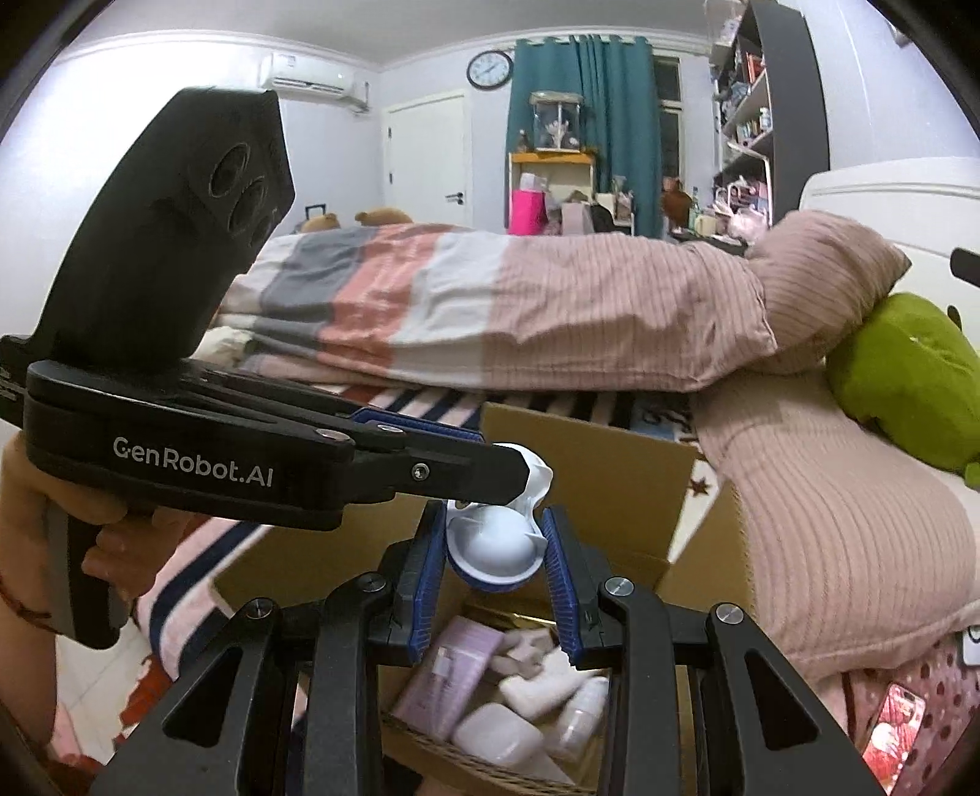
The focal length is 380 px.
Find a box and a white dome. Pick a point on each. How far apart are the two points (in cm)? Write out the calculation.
Box: pixel (613, 466), depth ≈ 20.1 cm
White dome: pixel (497, 542), depth ≈ 10.6 cm
Offset across the image ≈ 6.8 cm
Depth offset = 20.1 − 10.6 = 9.5 cm
Distance = √(offset across the image² + depth offset²) = √(6.8² + 9.5²) = 11.7 cm
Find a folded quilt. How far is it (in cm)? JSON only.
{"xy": [490, 307], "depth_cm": 56.8}
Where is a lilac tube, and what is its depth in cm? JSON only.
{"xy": [454, 668], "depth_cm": 20.1}
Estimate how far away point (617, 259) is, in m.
0.532
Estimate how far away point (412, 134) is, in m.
2.676
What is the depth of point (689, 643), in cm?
6.1
